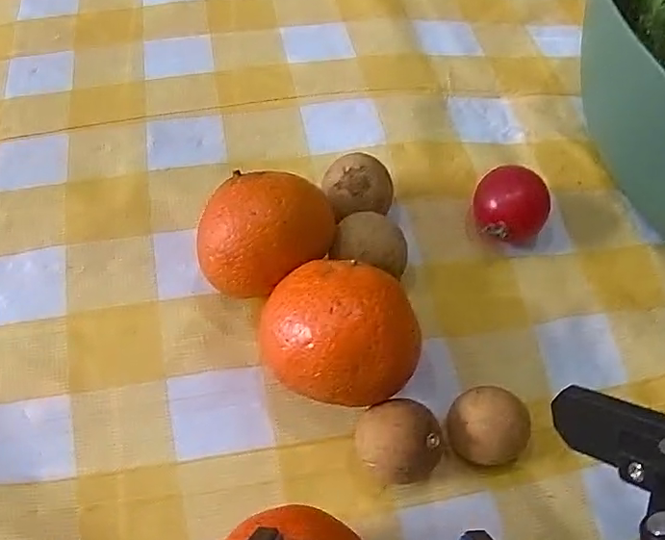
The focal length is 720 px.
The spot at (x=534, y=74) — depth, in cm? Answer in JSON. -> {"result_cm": 32.3}
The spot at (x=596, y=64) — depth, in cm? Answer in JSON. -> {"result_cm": 25.9}
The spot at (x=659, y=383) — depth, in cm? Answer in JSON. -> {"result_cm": 23.7}
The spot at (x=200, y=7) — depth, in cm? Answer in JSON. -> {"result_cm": 32.7}
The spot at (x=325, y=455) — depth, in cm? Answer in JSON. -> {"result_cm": 21.3}
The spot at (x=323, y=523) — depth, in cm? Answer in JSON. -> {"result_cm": 15.9}
